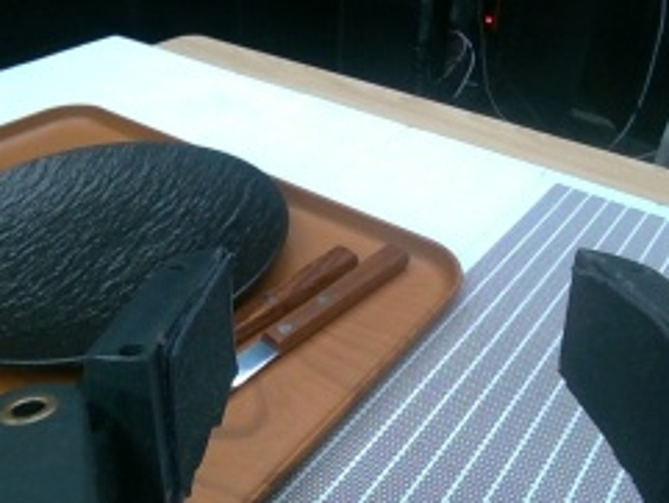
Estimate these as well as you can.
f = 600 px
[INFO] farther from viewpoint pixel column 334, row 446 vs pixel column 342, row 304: Pixel column 342, row 304
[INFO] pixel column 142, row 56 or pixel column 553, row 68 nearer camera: Pixel column 142, row 56
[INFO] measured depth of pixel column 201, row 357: 8.6cm
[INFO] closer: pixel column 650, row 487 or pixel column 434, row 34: Pixel column 650, row 487
